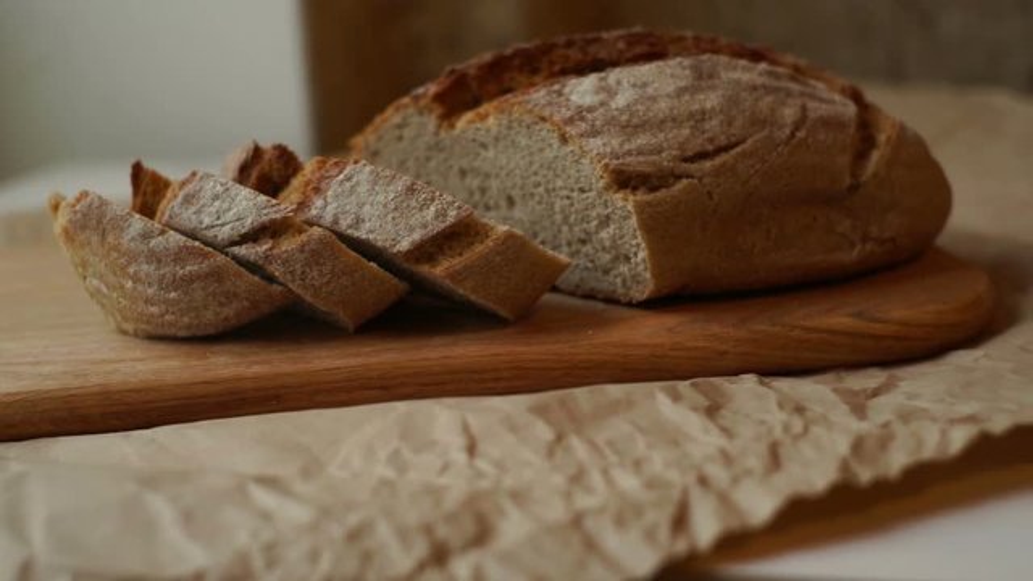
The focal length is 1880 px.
- distance camera the bread end slice seen at [155, 275]
Options: 1.124 m | 0.611 m
- 0.611 m
- Is the spot at [812, 430] less than 0.3 m away from where the picture was taken?
Options: Yes | No
- No
- Would you say the spot at [434, 113] lies more than 0.4 m from where the camera is?
Options: Yes | No
- Yes
